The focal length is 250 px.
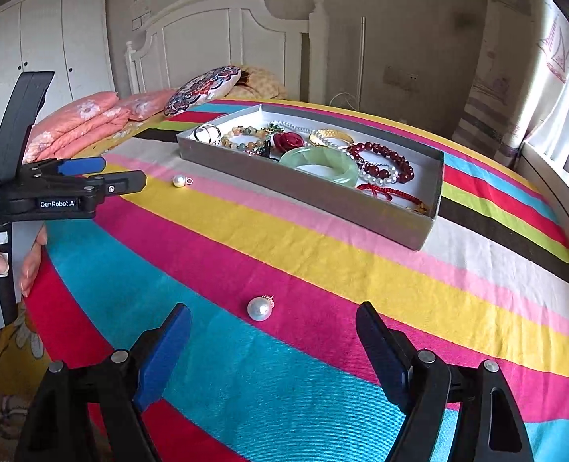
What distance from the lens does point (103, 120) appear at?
91.9 centimetres

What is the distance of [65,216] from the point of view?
0.377 feet

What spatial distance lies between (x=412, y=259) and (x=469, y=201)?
0.15m

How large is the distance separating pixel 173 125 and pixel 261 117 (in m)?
0.18

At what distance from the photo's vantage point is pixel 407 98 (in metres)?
0.87

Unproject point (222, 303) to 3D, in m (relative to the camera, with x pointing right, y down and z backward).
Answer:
(-0.037, 0.044, -0.142)

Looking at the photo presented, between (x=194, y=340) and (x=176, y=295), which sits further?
(x=176, y=295)

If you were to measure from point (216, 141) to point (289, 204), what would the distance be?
0.17m

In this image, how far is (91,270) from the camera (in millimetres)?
157

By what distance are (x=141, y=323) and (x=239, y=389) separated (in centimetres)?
7.5

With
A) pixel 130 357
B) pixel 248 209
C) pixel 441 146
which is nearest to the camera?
pixel 130 357

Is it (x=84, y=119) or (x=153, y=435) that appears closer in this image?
(x=153, y=435)

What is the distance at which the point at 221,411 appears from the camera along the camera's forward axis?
94mm

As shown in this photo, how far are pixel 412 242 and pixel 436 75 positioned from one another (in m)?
1.03

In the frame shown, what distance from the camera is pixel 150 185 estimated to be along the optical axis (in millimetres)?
246

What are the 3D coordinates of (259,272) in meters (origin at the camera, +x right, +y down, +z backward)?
(-0.016, 0.027, -0.160)

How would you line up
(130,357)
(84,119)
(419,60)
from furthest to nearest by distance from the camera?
(84,119) → (419,60) → (130,357)

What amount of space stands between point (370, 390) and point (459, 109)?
1151 millimetres

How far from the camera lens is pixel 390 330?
8.7cm

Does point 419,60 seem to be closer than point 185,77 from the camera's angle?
Yes

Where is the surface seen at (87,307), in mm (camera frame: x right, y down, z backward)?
(-144, 54, -131)

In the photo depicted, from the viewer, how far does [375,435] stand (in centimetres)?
8.3

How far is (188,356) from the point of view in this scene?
0.380 feet
